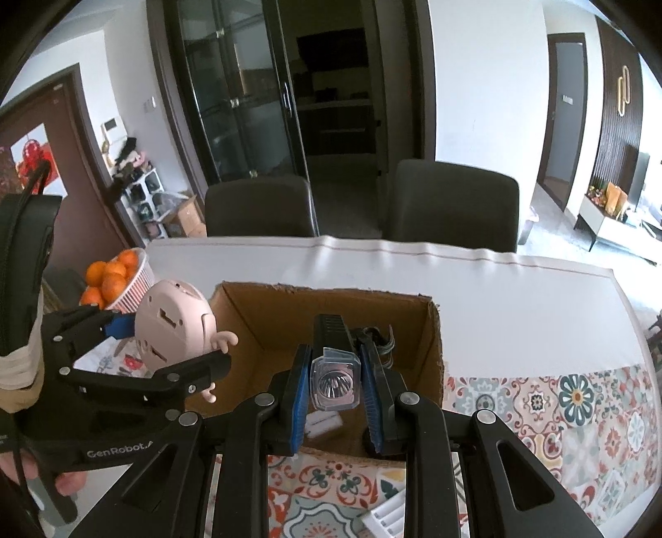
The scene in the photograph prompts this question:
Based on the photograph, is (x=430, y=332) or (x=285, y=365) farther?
(x=285, y=365)

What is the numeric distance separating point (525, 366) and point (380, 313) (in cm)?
26.7

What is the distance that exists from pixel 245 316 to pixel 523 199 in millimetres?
1490

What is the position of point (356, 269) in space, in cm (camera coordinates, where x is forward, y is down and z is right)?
(48.7, -3.0, 4.2)

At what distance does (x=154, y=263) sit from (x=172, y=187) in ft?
4.292

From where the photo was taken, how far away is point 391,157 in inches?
52.69

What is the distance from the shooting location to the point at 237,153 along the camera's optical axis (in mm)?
1398

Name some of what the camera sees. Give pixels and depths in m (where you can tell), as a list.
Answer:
- white battery case (389, 517)
- patterned tile mat (579, 406)
- black flashlight (333, 379): 0.100 m
- box (435, 344): 0.199 m

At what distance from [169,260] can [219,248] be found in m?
0.171

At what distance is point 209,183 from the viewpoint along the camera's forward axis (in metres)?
1.566

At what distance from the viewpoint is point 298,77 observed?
2.424 metres

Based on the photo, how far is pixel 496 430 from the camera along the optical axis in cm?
5.5

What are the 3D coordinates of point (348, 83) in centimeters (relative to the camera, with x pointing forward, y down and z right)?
(241.2, -247.8, 16.4)

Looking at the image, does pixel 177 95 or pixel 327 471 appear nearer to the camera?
pixel 327 471

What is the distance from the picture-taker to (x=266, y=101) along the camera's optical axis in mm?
1110

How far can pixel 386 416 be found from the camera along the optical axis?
0.227ft

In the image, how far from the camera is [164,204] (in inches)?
57.40
